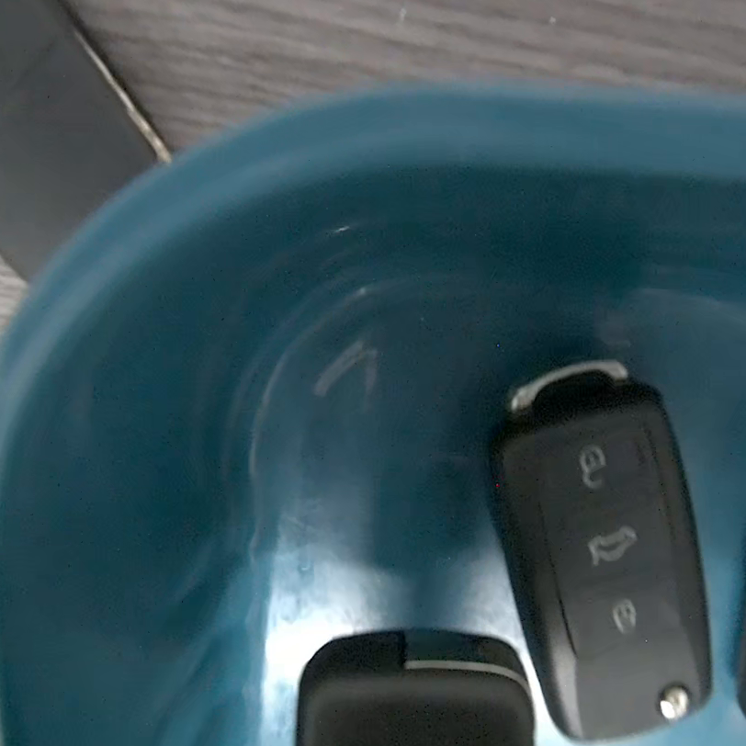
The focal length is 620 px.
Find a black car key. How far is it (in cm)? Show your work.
Pixel: (586, 462)
Edge pixels: (565, 369), (641, 730)
Size in pixels = √((641 - 565)² + (730 - 369)²) = 369 px
Physical size ≈ 6.2 cm
Distance from the camera = focal length · physical size / size in pixels = 620 · 6.2 / 369 = 10.4 cm
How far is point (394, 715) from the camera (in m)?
0.078
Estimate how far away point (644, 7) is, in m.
0.103
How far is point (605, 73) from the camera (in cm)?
10.5
